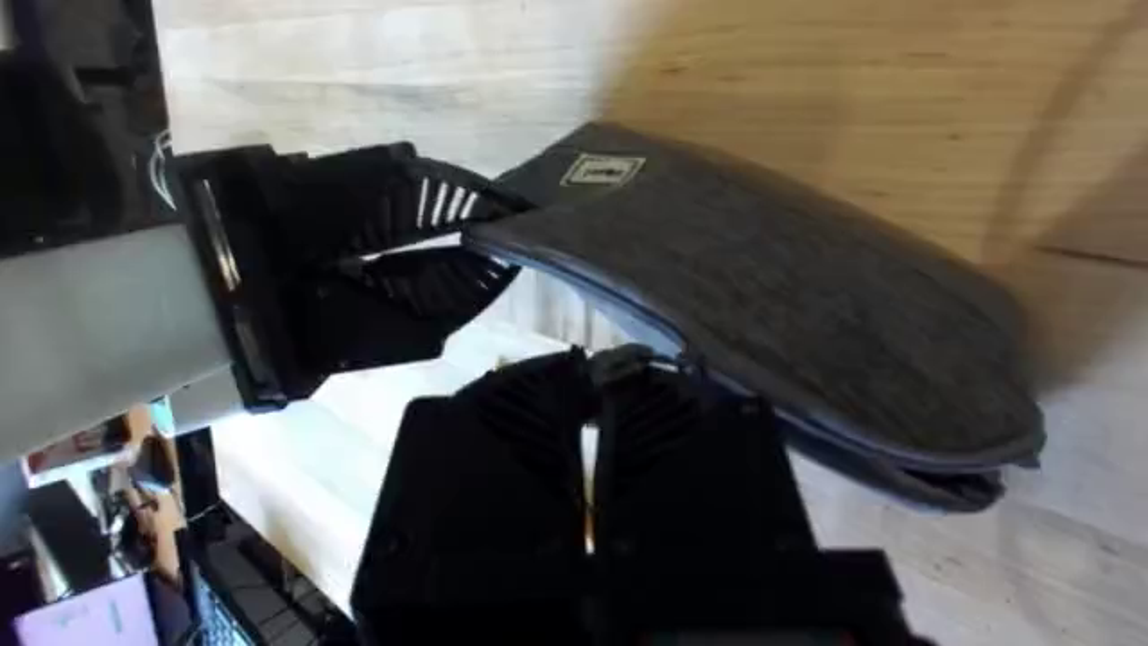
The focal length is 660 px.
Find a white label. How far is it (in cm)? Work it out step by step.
Location: (600, 169)
Opposite edges: (569, 169), (639, 169)
Apparent size = 639 - 569 = 70 px
Actual size ≈ 3.2 cm
Distance = focal length · actual size / apparent size = 660 · 3.2 / 70 = 30.2 cm
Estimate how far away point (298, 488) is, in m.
0.662
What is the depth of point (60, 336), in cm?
20.3
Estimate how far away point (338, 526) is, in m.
0.619
